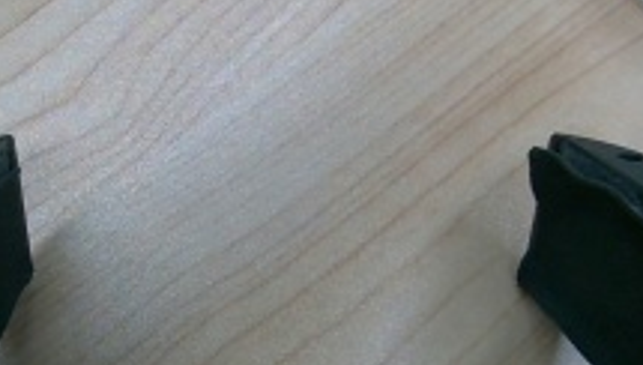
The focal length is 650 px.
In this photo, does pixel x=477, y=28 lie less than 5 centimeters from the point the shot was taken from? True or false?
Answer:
False.
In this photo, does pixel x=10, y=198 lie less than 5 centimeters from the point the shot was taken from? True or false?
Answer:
False.
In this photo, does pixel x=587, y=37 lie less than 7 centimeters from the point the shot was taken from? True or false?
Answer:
False.
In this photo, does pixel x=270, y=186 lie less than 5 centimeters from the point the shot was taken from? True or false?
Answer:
False.
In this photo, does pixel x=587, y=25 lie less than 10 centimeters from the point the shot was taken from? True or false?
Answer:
False.
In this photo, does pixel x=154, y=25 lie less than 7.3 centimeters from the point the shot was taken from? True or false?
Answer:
False.
